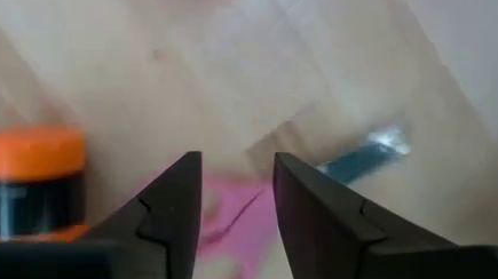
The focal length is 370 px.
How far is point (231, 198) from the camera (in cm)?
15.1
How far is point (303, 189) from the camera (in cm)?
7.9
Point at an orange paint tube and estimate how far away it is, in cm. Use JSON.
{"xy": [33, 181], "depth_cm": 11.7}
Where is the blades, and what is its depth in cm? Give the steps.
Position in the image: (364, 159)
Endpoints: (358, 147), (371, 172)
Apparent size = √((371 - 358)² + (172 - 147)²) = 28 px
Physical size ≈ 1.2 cm
Distance from the camera = focal length × physical size / apparent size = 370 × 1.2 / 28 = 15.9 cm
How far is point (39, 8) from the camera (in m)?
0.144
